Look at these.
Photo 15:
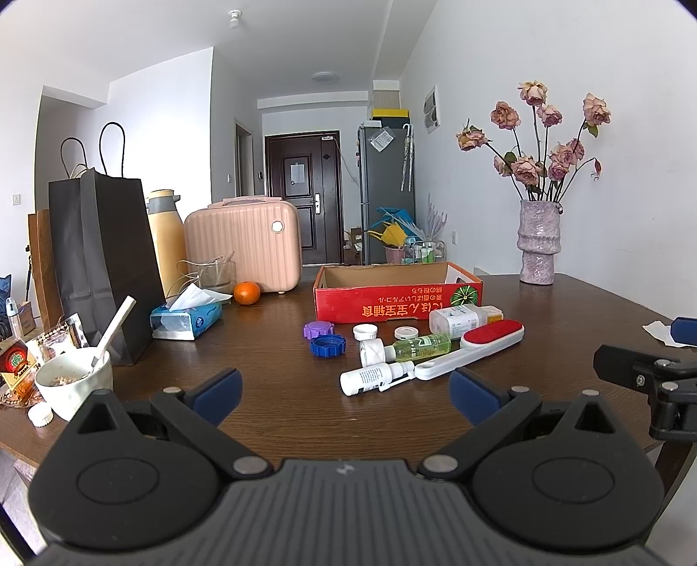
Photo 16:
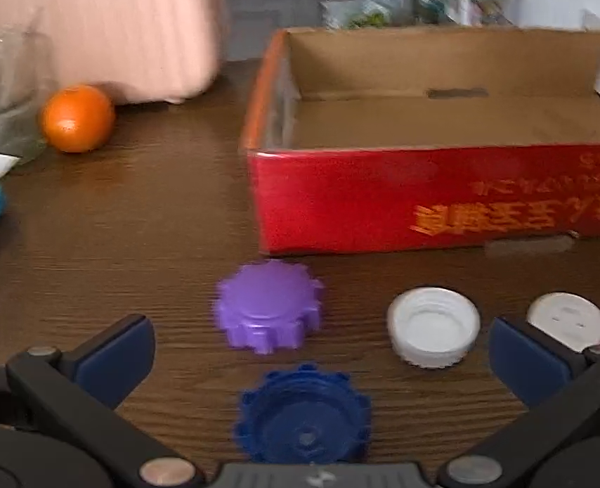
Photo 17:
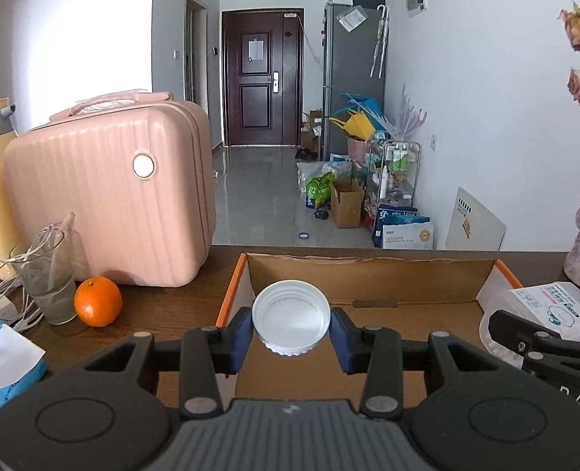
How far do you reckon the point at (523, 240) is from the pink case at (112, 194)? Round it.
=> Estimated: 1.2 m.
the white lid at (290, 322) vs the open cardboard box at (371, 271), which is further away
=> Probably the open cardboard box.
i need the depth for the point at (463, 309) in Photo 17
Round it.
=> It's roughly 0.4 m from the lens.
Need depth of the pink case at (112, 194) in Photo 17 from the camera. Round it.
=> It's roughly 0.3 m from the lens.
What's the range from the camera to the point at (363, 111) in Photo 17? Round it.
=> Estimated at 2.4 m.
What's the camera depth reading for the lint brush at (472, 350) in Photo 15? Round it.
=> 0.4 m or so.
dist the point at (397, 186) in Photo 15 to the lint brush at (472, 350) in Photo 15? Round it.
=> Approximately 3.1 m.
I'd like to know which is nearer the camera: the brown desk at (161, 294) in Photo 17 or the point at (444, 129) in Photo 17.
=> The nearer one is the brown desk at (161, 294) in Photo 17.
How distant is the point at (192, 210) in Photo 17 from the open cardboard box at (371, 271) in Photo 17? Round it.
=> Straight line: 0.2 m.
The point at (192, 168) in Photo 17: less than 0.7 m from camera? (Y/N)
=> Y
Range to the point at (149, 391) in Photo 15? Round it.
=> It's roughly 0.4 m from the lens.
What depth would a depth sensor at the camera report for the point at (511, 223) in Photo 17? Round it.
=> 0.9 m or so.
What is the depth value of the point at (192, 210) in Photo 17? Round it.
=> The depth is 0.4 m.
